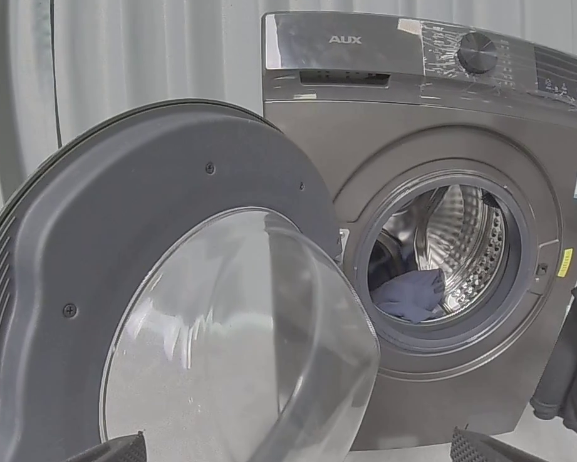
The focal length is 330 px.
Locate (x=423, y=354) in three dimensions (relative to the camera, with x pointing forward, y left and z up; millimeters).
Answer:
(545, -250, -224)

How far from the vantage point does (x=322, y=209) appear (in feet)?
1.249

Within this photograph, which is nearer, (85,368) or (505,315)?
(85,368)

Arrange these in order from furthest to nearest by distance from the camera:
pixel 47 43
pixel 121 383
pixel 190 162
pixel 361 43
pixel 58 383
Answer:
pixel 47 43 → pixel 361 43 → pixel 190 162 → pixel 121 383 → pixel 58 383

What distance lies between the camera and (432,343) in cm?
54.3

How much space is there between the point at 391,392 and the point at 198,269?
526 mm

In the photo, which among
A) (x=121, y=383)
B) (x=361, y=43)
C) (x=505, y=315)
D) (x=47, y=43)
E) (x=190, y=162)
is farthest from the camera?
(x=47, y=43)

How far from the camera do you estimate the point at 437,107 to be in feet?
1.385

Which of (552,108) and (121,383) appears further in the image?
(552,108)

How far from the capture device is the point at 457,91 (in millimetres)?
413

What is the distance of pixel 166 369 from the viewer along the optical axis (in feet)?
0.600

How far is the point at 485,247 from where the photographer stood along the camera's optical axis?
618mm

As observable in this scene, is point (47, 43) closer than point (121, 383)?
No

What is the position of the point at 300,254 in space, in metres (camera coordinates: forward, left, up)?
(0.273, -0.010, -0.019)

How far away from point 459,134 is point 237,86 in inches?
28.47

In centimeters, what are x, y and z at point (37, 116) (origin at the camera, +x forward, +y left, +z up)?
(89.8, 82.0, 40.1)

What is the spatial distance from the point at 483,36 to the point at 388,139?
0.681ft

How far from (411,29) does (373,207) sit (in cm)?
25.9

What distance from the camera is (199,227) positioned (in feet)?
0.728

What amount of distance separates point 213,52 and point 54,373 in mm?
996

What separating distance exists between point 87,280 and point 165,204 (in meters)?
0.066

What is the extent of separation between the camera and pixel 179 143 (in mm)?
198

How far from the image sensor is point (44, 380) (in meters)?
0.132
